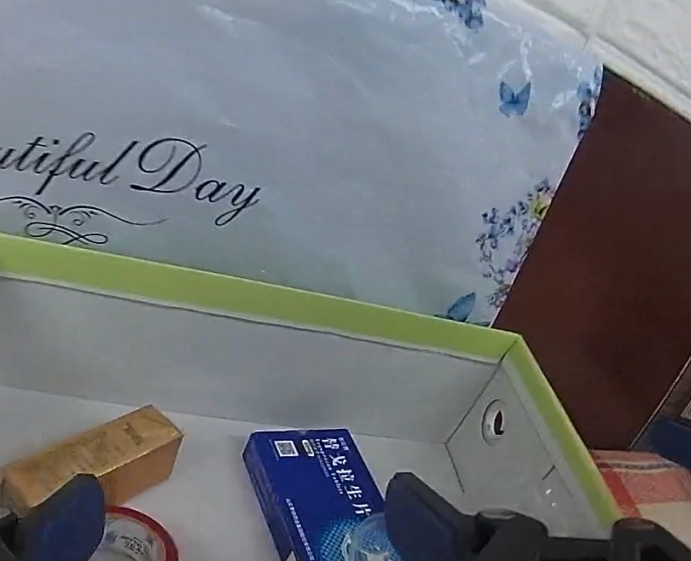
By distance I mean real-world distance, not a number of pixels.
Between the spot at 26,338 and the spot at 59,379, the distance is 0.030 m.
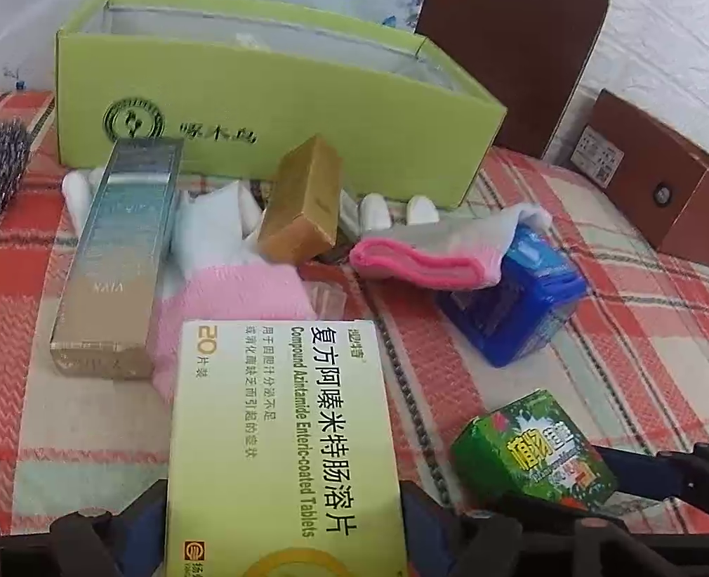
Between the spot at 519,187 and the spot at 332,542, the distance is 0.411 m.
